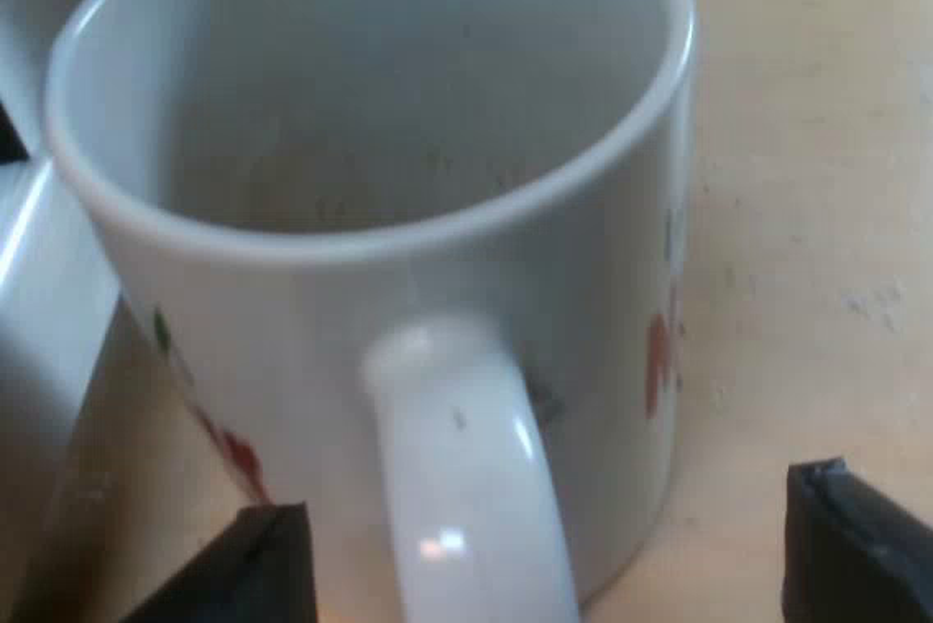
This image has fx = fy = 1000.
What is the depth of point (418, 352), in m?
0.107
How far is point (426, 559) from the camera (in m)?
0.094
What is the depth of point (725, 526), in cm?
18.4
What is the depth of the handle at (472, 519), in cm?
9.6
